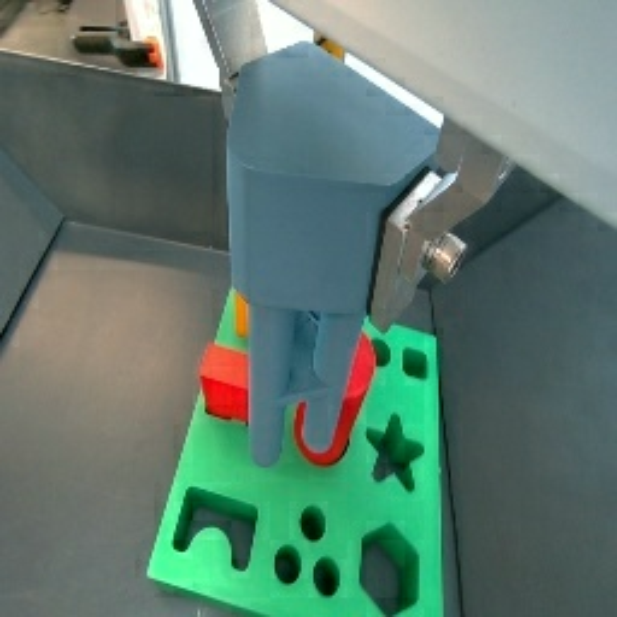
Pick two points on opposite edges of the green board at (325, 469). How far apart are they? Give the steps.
Physical size ≈ 23.0 cm
Edge pixels: (179, 469), (437, 469)
Size in pixels = 437 − 179 = 258 px
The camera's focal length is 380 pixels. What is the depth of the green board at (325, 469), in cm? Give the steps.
Distance from the camera = focal length × physical size / size in pixels = 380 × 23.0 / 258 = 33.9 cm
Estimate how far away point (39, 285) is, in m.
0.44
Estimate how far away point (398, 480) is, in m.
0.37
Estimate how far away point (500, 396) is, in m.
0.39
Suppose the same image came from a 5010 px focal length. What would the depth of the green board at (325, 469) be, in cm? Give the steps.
Distance from the camera = focal length × physical size / size in pixels = 5010 × 23.0 / 258 = 446.6 cm
